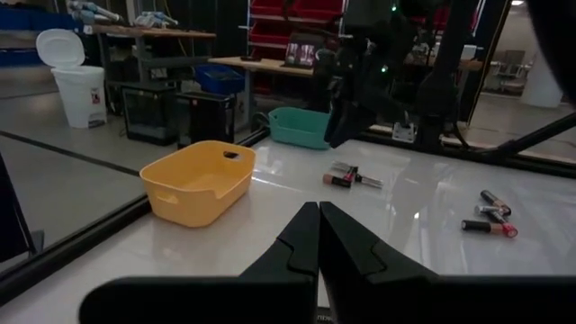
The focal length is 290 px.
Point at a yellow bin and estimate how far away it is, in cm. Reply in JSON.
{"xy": [196, 180], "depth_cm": 45.2}
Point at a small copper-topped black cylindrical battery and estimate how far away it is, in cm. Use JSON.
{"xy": [487, 194], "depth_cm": 47.6}
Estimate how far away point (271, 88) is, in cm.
353.1
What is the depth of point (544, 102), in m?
4.428
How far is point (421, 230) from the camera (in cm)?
39.1
